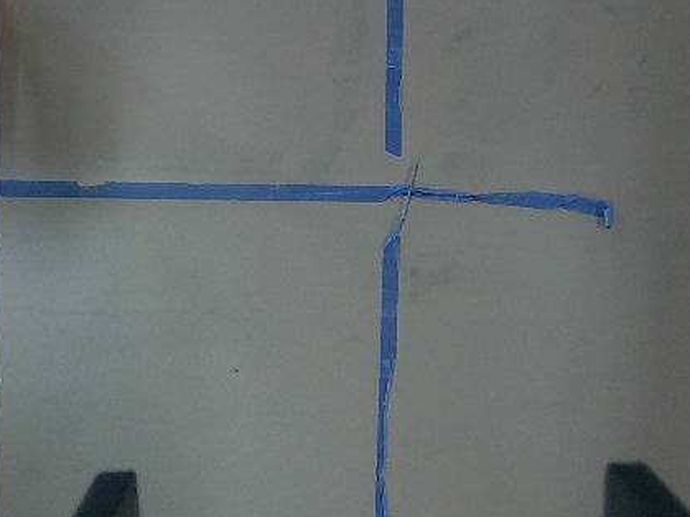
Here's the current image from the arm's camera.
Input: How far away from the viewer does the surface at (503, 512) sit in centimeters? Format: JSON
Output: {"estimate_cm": 49.5}
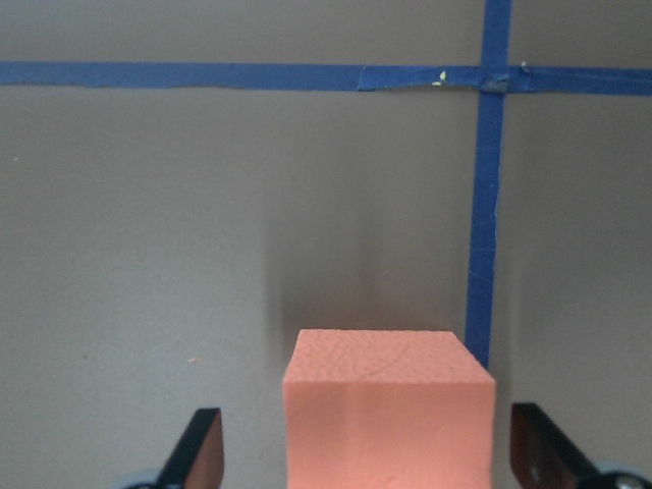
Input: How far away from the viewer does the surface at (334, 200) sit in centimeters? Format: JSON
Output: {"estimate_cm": 18.4}
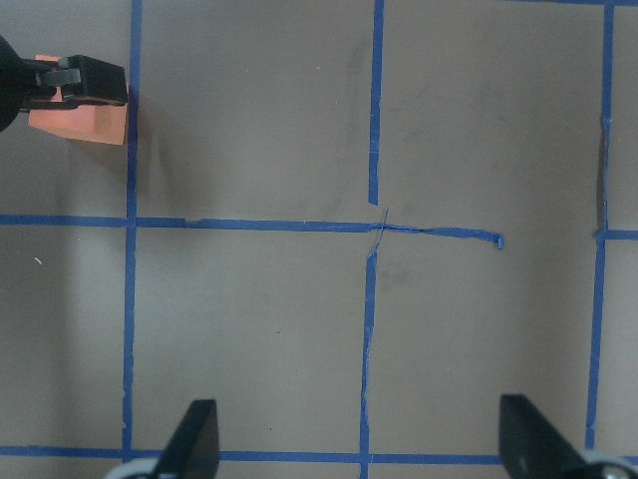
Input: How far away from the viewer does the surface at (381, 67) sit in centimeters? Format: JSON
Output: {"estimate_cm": 46.8}
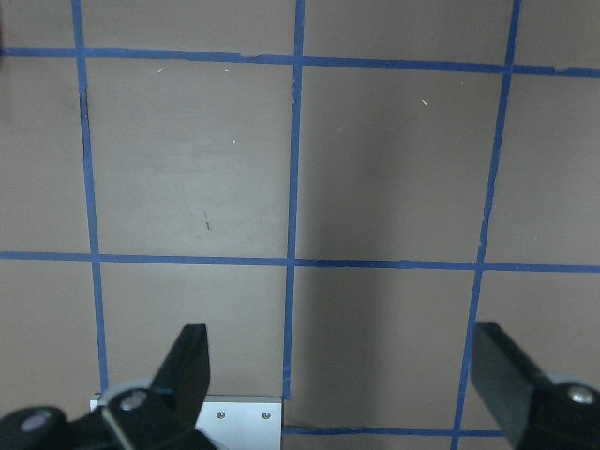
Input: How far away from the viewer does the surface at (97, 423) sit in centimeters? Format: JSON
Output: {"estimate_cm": 9.8}
